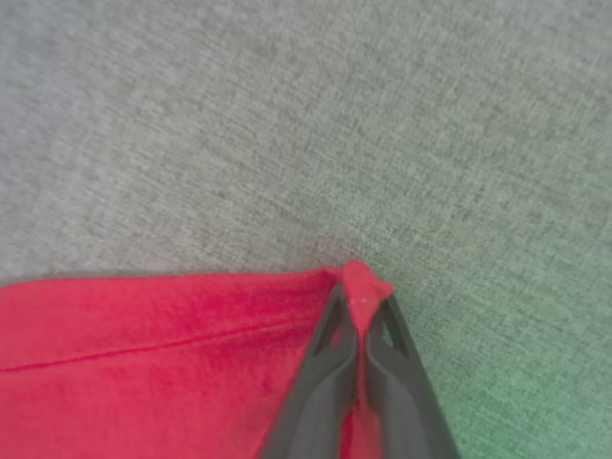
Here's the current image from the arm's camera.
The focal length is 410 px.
What's the camera depth reading for the point at [496, 419]? No need to be exact. Tell me briefly.
The depth is 89 millimeters.

How far away does the point at [248, 248] sit from the point where this was shot? No need to be exact. Tell me briefly.
About 92 millimeters.

Quick one: depth of the point at [582, 25]? No need to be exact. Tell me briefly.
The camera is 78 millimeters from the point at [582, 25].

